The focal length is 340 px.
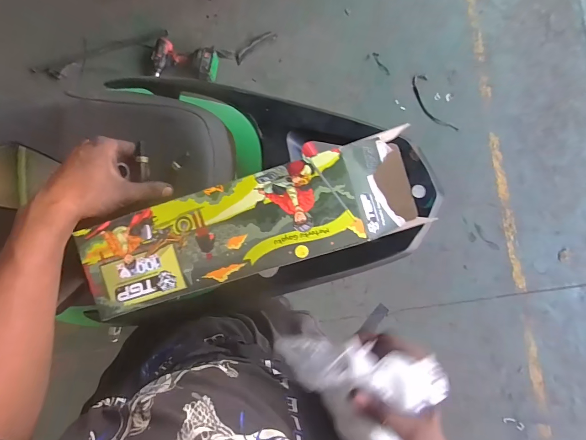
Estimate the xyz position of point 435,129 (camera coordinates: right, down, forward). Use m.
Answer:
(0.583, -0.369, 1.380)

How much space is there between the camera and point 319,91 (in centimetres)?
136.9

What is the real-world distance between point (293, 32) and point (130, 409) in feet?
4.749

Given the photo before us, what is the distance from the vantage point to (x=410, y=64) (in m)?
1.354

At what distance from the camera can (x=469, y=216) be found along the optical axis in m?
1.325

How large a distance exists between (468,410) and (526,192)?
2.936 feet

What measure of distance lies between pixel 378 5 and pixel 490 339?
1393 mm

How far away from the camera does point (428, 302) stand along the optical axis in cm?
127.5

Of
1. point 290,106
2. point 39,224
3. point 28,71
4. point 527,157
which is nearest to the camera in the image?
point 39,224

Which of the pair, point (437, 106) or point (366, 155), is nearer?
point (366, 155)

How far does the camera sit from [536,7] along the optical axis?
54.92 inches

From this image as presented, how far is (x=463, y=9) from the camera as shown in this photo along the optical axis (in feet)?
4.394

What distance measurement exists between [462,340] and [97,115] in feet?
4.482

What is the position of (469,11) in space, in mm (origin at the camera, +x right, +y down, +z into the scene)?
(722, -853, 1378)

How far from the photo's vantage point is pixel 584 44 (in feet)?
4.474

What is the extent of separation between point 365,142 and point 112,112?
353 millimetres

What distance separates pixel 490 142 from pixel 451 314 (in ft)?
2.267

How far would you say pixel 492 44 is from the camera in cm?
135.3

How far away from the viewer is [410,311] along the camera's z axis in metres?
1.285

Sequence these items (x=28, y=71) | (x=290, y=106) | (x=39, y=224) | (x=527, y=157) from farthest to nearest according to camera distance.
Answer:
(x=527, y=157)
(x=28, y=71)
(x=290, y=106)
(x=39, y=224)

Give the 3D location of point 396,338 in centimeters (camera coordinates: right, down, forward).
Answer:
(9.3, 10.6, 30.4)

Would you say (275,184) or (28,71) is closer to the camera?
(275,184)

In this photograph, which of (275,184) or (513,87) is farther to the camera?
(513,87)
